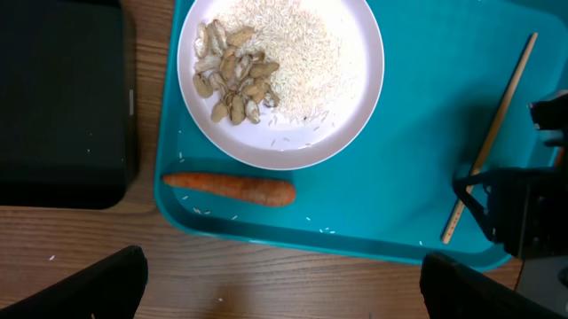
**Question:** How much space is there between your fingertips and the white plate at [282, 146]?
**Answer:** 20.1 cm.

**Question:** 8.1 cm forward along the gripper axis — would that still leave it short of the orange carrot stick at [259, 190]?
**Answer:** Yes.

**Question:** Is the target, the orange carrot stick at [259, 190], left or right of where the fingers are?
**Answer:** Left.

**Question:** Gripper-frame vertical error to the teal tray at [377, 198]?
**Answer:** Down by 10.4 cm.

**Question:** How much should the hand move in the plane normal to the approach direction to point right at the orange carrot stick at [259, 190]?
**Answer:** Left by 2.4 cm, down by 7.3 cm.

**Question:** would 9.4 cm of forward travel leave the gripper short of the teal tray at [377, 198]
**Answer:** Yes.

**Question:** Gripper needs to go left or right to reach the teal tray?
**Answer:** Right.

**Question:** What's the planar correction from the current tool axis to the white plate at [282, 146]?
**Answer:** Left by 0.2 cm, down by 4.3 cm.

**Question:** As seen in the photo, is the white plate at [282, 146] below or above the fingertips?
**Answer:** Above.

